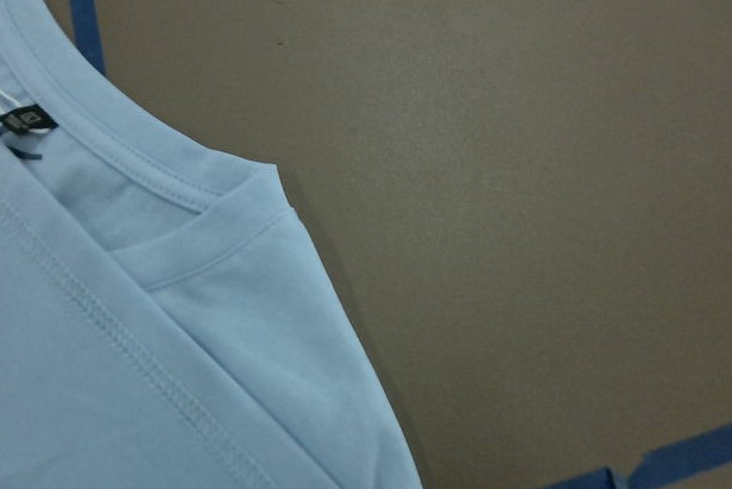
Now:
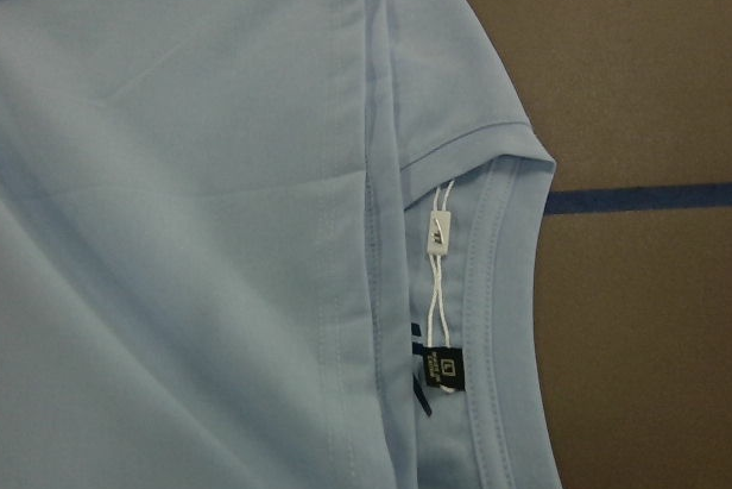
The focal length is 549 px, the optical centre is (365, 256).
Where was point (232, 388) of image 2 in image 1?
out of view
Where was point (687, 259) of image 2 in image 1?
out of view
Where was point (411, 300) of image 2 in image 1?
out of view
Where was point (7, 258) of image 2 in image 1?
out of view
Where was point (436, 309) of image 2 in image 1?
out of view
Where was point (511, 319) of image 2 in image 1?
out of view
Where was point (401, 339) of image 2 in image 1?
out of view
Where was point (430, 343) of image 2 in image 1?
out of view
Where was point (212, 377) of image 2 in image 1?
out of view
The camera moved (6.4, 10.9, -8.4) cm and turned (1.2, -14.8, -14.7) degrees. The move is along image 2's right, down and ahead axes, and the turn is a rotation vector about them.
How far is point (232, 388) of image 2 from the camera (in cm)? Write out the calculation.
Match in image 1: out of view, so can't triangulate
Depth by eye ≈ 20.3 cm
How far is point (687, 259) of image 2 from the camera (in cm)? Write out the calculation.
Match in image 1: out of view, so can't triangulate
Depth by eye ≈ 19.8 cm
